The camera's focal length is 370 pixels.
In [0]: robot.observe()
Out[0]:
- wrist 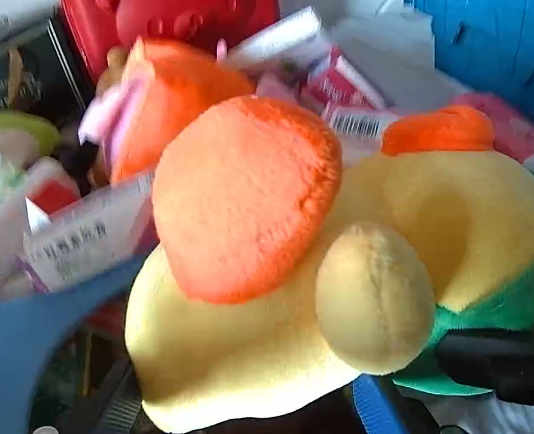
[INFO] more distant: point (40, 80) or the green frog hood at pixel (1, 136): Point (40, 80).
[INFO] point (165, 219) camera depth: 0.098 m.
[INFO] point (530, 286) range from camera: 0.077 m.
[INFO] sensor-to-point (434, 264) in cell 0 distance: 0.086 m.
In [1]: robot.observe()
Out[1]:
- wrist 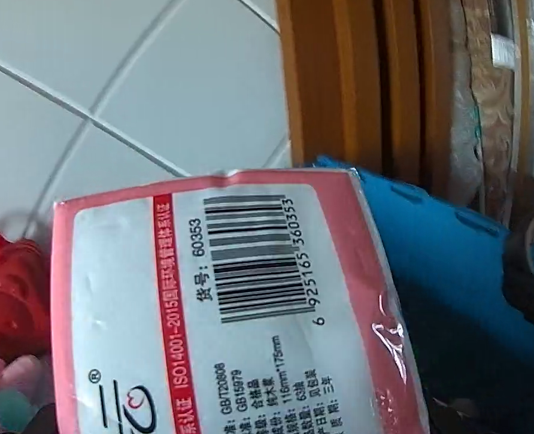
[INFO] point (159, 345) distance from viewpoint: 0.074 m.
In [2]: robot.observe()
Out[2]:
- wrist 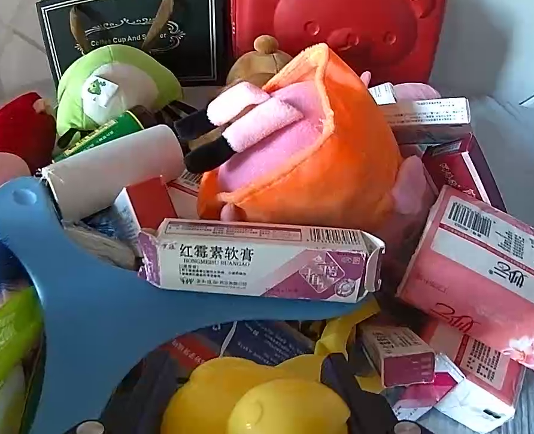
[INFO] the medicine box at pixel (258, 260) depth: 0.167 m.
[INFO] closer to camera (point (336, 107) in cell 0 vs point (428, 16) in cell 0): Point (336, 107) in cell 0.
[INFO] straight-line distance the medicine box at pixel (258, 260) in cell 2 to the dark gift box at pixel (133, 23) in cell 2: 0.434 m.
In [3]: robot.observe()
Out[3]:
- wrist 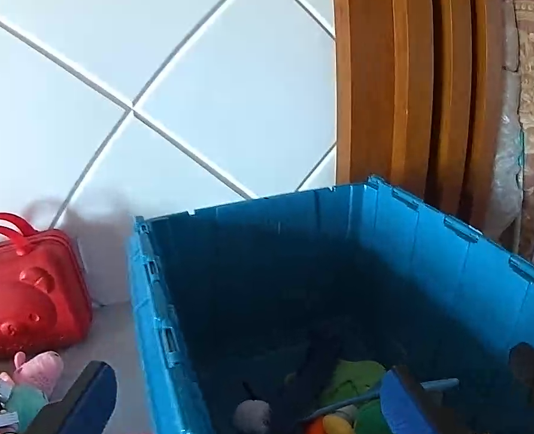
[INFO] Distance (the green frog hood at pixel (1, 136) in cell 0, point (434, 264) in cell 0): 0.346 m.
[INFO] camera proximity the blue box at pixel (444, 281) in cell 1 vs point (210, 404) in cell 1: Point (210, 404) in cell 1.
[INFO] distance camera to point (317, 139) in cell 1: 0.808 m.
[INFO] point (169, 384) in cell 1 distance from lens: 0.070 m.
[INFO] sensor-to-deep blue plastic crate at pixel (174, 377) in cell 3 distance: 0.222 m.
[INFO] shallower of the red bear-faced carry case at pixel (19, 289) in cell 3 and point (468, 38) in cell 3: The red bear-faced carry case at pixel (19, 289) in cell 3.
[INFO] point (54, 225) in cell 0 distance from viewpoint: 0.157 m.
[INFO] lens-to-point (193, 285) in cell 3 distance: 0.542 m.
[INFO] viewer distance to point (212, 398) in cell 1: 0.070 m.
